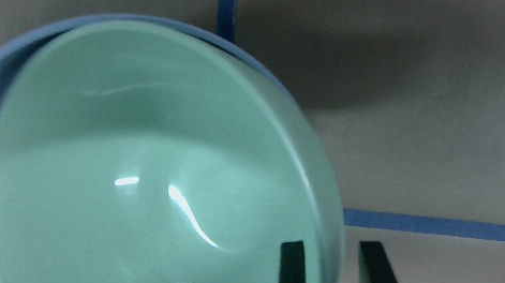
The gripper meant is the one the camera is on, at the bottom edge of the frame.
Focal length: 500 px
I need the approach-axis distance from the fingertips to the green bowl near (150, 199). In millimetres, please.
~83mm.
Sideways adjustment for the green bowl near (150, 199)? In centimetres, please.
Left by 8cm.
